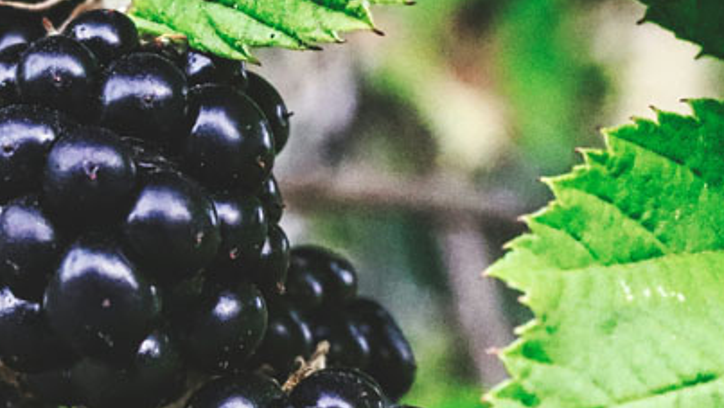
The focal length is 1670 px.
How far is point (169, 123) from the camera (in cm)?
9.7
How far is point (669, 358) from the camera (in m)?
0.104
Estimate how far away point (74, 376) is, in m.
0.096
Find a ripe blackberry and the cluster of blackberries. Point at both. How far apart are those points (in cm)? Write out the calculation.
Ripe blackberry: pixel (112, 212), depth ≈ 9.5 cm
Cluster of blackberries: pixel (97, 328), depth ≈ 9.4 cm
Offset in the image plane ≈ 0.7 cm
Depth offset = 9.5 − 9.4 = 0.1 cm
Straight-line distance = √(offset in the image plane² + depth offset²) = √(0.7² + 0.1²) = 0.7 cm
